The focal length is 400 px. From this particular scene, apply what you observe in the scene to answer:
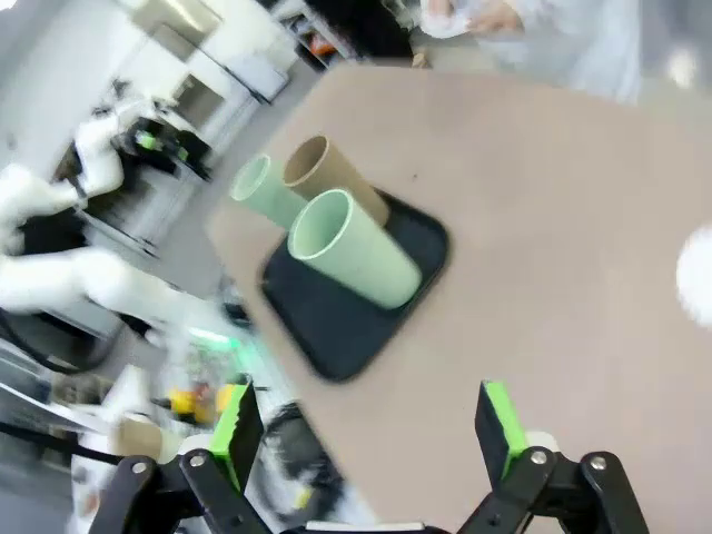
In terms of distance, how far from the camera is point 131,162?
3.36 meters

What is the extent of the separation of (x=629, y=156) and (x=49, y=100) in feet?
14.58

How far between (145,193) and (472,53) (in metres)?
3.32

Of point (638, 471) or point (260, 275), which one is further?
point (260, 275)

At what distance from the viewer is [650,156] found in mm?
371

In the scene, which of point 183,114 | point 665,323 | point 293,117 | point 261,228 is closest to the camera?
point 665,323

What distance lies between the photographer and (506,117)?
0.54 m

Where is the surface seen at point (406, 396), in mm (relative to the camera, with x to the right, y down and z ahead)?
(54, 137, 449)

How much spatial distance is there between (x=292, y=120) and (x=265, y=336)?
619 millimetres

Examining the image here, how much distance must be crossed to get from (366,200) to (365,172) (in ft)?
0.52

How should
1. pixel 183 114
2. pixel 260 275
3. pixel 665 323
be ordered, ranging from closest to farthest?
1. pixel 665 323
2. pixel 260 275
3. pixel 183 114

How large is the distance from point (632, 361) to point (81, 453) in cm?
76.8

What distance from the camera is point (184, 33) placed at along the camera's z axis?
3257mm

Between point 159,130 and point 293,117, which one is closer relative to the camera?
point 159,130

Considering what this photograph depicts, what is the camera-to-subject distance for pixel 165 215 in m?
3.90

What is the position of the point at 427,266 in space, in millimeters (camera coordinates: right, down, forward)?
(87, -14, 508)

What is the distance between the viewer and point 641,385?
29.7 centimetres

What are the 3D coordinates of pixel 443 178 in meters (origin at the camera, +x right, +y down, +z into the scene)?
(0.122, -0.144, 0.568)

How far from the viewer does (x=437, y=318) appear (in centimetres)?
47.2

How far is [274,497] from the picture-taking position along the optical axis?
670 mm

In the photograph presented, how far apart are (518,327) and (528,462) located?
13.51 inches

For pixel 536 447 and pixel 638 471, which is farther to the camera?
pixel 638 471

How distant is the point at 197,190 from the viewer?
387.4 cm
